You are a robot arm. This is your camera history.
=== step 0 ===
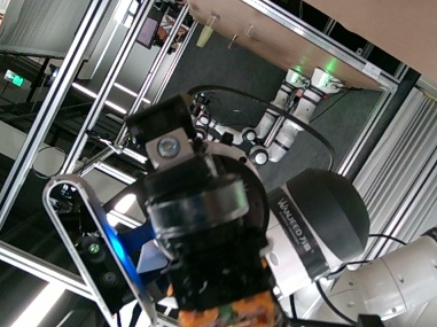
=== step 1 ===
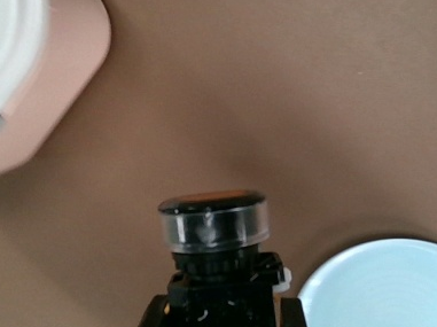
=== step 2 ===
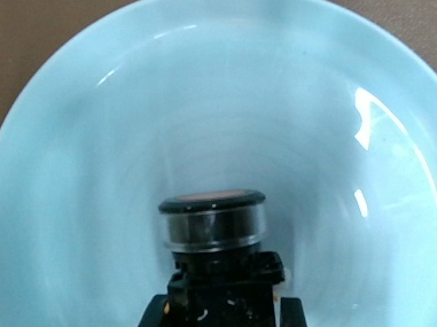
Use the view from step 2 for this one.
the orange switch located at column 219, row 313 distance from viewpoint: 13.7 cm
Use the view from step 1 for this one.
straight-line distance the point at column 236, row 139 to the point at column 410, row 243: 17.0 cm
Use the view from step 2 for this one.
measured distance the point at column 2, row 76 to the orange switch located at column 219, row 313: 12.4 cm
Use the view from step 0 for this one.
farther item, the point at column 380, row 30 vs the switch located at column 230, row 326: the point at column 380, row 30
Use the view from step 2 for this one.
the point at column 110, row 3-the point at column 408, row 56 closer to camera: the point at column 408, row 56
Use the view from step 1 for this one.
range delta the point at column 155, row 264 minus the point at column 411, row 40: 9.1 cm
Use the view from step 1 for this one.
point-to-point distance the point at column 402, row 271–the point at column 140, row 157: 25.1 cm
